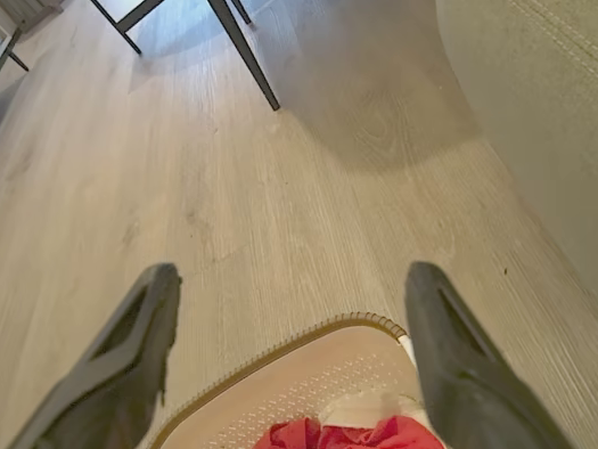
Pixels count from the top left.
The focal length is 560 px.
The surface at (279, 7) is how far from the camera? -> Around 55.2 inches.
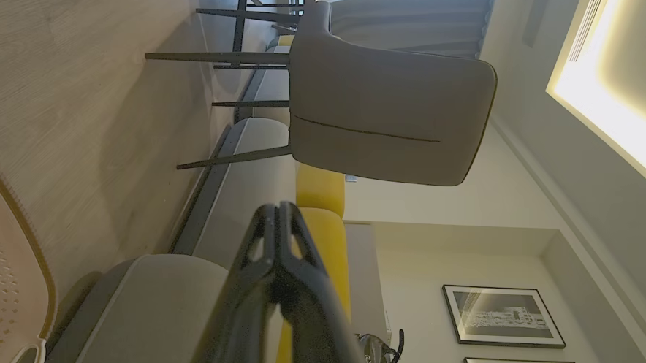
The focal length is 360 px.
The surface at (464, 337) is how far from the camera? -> Around 96.3 inches.
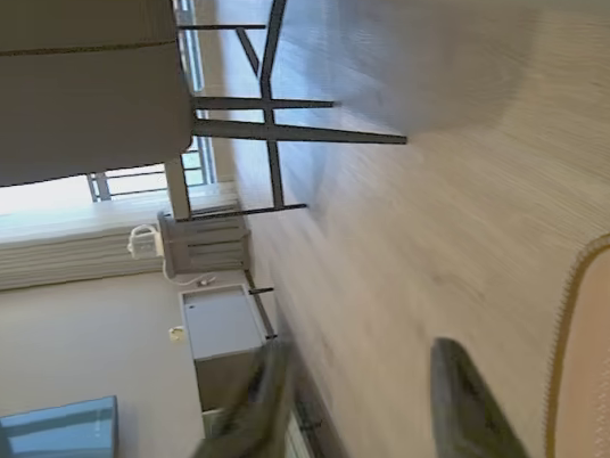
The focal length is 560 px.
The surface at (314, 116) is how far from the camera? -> Around 70.6 inches.
